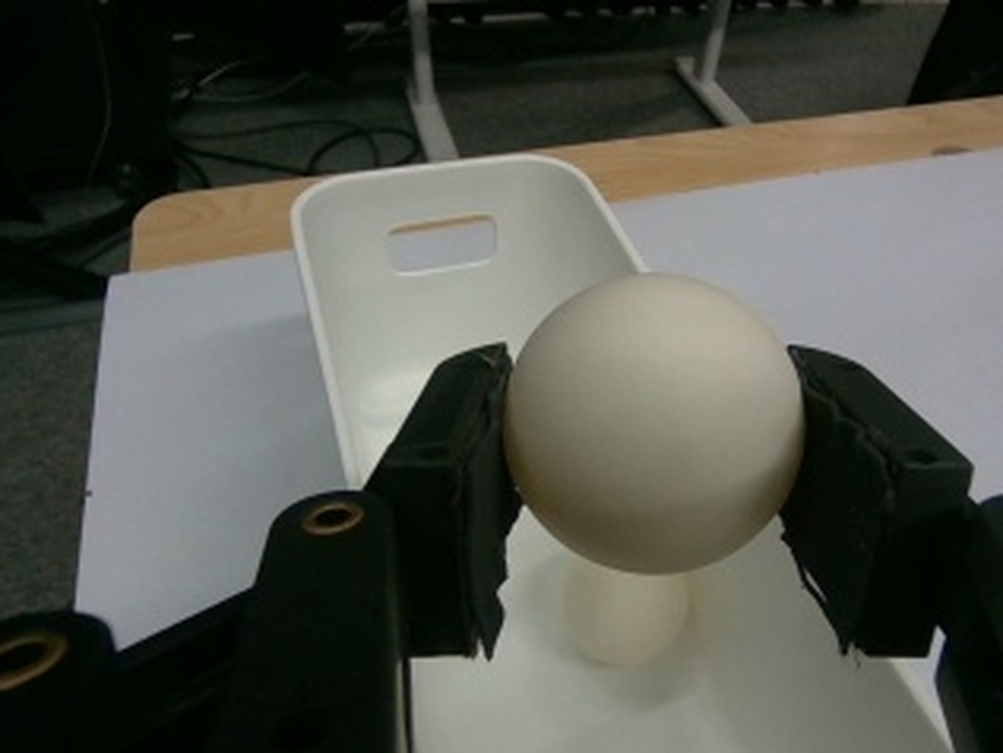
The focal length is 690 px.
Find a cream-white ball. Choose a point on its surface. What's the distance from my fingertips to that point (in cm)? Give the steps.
Where the fingertips would meet: at (640, 426), depth ≈ 11.4 cm
Cream-white ball: at (653, 498), depth ≈ 8.3 cm
Ahead = object depth - fingertip depth = 8.3 - 11.4 = -3.1 cm
Right of the fingertips ≈ -0.1 cm
Down from the fingertips ≈ 0.7 cm
Distance = sqrt(ahead^2 + right^2 + down^2) = sqrt((-3.1)^2 + (-0.1)^2 + 0.7^2) = 3.2 cm
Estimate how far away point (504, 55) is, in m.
1.973
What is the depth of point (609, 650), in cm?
22.3
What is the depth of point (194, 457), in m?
0.263
